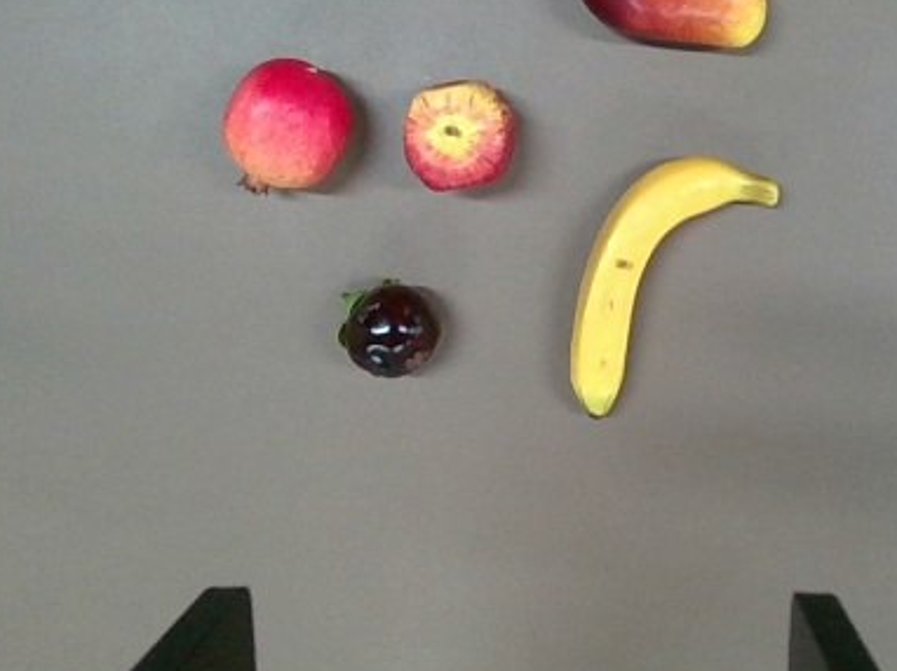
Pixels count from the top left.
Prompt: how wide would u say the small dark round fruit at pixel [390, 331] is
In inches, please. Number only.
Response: 2.4

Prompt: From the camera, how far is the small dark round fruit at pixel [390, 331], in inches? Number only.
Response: 22.7

